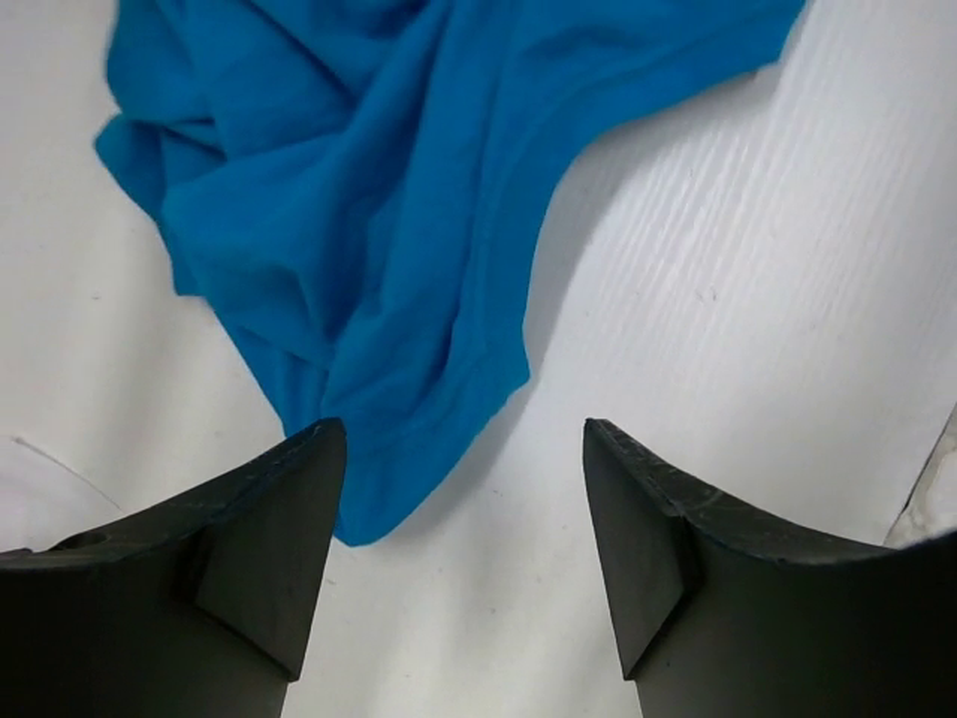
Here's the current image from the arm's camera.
[request] The gripper must shift which way to line up with the blue cloth seen at 344,165, left or right? Reply in plain English.
[reply] Left, no doubt.
[request] Along the gripper's pointing direction, would the blue cloth seen at 344,165 lie beyond a 20 cm advance? True or false?
[reply] false
